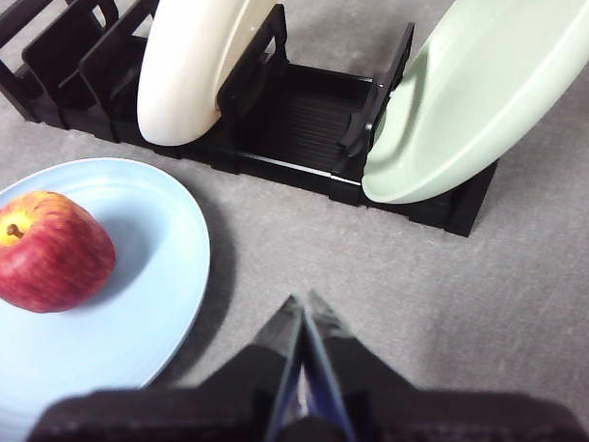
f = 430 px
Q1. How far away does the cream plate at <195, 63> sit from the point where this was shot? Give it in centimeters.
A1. 22.6

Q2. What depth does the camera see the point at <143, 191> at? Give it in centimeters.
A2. 33.2

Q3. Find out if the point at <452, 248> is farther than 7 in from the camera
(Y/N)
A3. Y.

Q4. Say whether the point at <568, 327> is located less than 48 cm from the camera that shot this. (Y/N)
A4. Y.

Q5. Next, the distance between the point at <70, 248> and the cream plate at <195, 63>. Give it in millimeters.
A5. 128

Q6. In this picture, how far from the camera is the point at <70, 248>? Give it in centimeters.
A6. 25.5

